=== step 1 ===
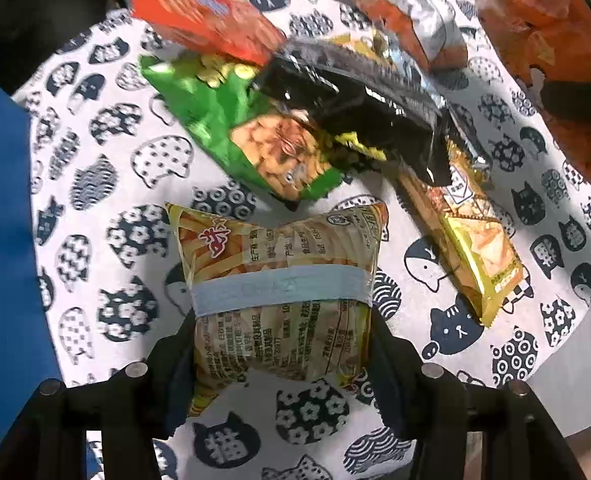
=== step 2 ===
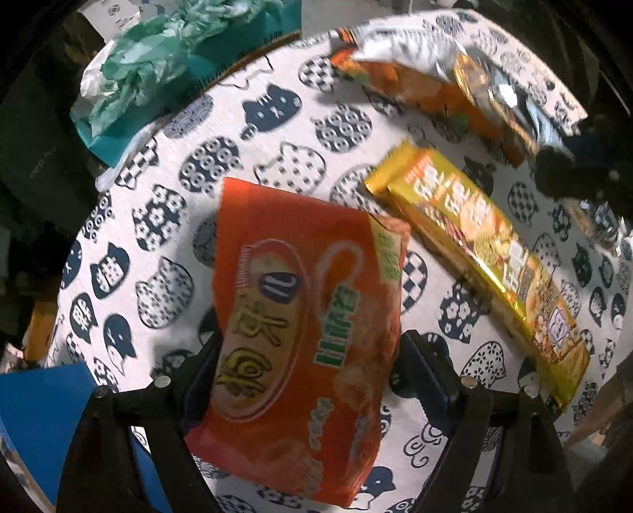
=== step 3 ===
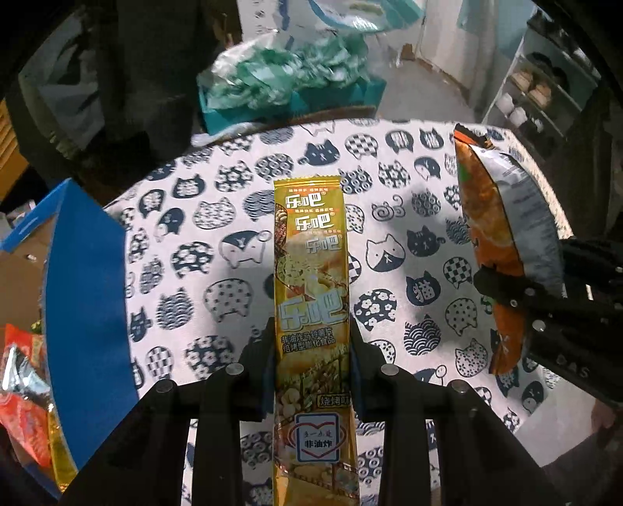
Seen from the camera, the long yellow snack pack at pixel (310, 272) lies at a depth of four inches.
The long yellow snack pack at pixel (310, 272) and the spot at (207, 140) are fourteen inches apart.
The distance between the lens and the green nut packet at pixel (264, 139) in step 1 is six inches.
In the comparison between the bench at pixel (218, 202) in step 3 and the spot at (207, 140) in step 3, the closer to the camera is the bench at pixel (218, 202) in step 3.
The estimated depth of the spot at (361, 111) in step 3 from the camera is sixteen inches.
